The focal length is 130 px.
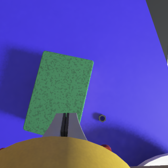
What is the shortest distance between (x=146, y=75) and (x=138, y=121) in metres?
0.066

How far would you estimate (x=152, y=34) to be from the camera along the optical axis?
0.638 feet

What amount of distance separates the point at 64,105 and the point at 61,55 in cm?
6.1

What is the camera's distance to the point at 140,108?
0.185 m

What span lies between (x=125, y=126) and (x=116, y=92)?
4.9cm

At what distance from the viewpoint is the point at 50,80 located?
15.3 cm

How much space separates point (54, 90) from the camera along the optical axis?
0.498 ft

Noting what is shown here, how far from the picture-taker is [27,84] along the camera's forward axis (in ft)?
0.628

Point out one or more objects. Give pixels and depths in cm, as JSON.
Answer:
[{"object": "sponge", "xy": [57, 90], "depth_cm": 15.2}, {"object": "nut", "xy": [102, 120], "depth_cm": 18.2}]

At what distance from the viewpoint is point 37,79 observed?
6.04 inches

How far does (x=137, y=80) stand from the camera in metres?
0.189

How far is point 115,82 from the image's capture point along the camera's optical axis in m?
0.189

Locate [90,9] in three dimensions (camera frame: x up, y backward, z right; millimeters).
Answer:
(117, -200, 10)

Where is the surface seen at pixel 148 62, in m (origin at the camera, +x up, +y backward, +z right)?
(0.031, -0.191, 0.093)

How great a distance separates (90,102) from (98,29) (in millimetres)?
112
